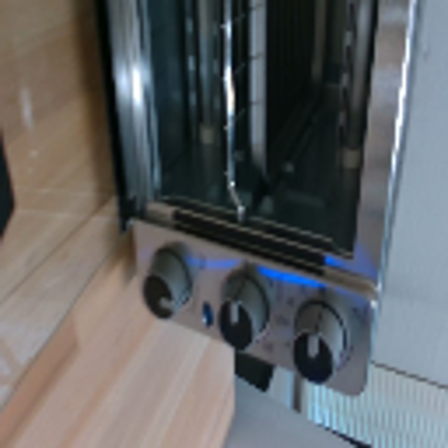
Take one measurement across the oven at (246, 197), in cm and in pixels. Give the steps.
True span ≈ 20.3 cm
Edge pixels: (120, 197), (390, 197)
Span in pixels = 390 - 120 = 270 px
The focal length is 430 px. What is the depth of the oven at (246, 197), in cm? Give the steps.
Depth = focal length * true span / span in pixels = 430 * 20.3 / 270 = 32.3 cm
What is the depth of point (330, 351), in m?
0.293
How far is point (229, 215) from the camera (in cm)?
33.9
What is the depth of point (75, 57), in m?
0.308
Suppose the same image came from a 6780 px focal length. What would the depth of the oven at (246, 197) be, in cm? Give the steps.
Depth = focal length * true span / span in pixels = 6780 * 20.3 / 270 = 509.8 cm
